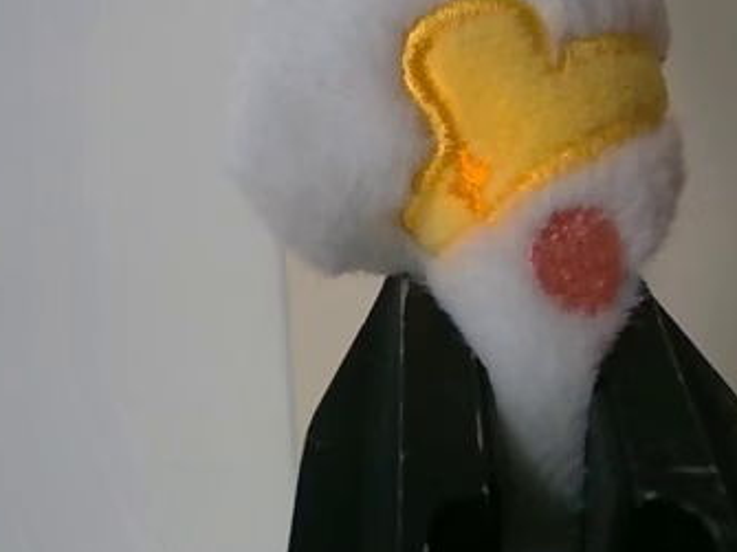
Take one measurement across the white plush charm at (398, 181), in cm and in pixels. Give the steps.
Real size ≈ 3.7 cm
Edge pixels: (234, 131), (648, 258)
Size in the image = √((648 - 234)² + (258 - 131)²) = 433 px
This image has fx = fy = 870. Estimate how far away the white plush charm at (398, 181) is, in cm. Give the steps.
Distance from the camera = focal length · real size / size in the image = 870 · 3.7 / 433 = 7.4 cm
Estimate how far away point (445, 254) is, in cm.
7.2
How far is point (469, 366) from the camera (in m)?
0.067
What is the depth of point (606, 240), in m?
0.069
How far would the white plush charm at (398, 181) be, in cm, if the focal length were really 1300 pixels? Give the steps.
Distance from the camera = focal length · real size / size in the image = 1300 · 3.7 / 433 = 11.1 cm
